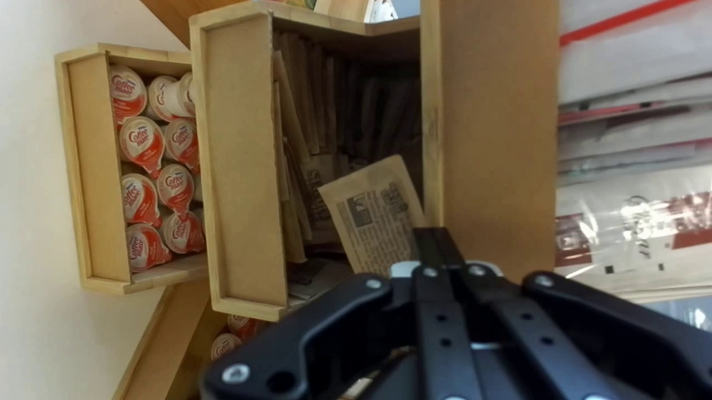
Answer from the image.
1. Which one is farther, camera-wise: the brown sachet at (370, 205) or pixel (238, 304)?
pixel (238, 304)
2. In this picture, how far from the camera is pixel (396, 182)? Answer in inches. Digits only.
7.2
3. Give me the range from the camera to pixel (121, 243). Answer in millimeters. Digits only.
279
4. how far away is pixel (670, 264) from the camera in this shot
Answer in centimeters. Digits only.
17.7
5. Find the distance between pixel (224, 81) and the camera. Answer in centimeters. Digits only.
21.8
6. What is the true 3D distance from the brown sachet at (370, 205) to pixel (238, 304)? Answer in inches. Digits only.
4.2
